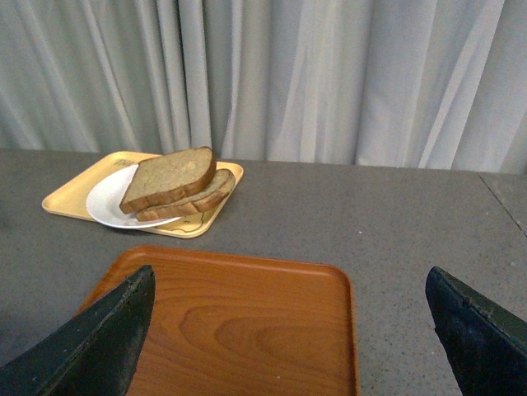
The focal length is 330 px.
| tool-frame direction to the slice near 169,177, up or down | down |
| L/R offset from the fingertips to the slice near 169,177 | left: 150 millimeters |
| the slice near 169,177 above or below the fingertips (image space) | above |
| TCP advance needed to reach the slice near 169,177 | 364 millimeters |
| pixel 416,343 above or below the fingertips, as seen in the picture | below |
